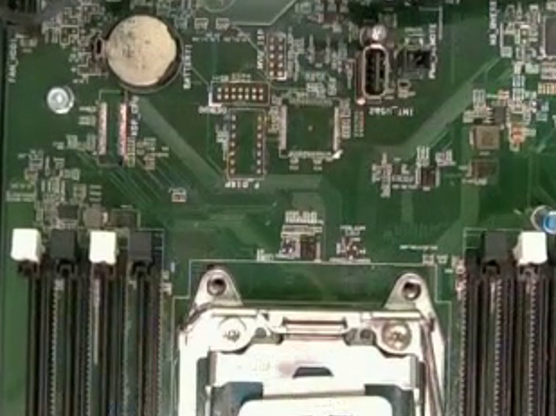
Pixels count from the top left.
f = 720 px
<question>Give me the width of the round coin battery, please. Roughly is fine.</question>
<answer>21 mm</answer>
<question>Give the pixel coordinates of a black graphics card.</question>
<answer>not in this picture</answer>
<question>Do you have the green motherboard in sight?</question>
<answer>yes</answer>
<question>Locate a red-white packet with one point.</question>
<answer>red-white packet not found</answer>
